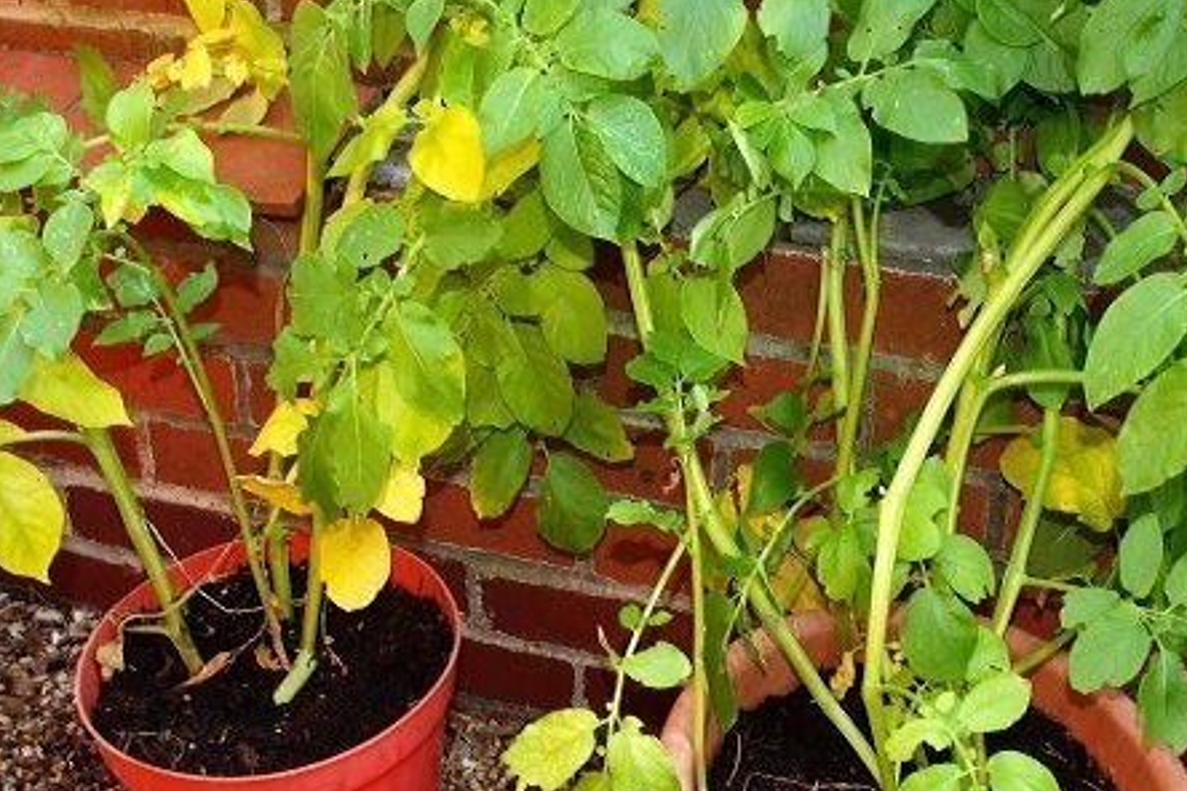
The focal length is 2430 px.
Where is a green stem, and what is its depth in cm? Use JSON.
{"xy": [953, 380], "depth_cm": 151.6}
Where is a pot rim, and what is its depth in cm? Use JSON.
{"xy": [212, 570], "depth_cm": 182.3}
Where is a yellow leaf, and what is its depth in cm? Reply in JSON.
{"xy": [17, 514], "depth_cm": 160.7}
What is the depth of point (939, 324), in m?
1.690
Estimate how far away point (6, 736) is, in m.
1.973
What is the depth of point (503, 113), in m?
1.383
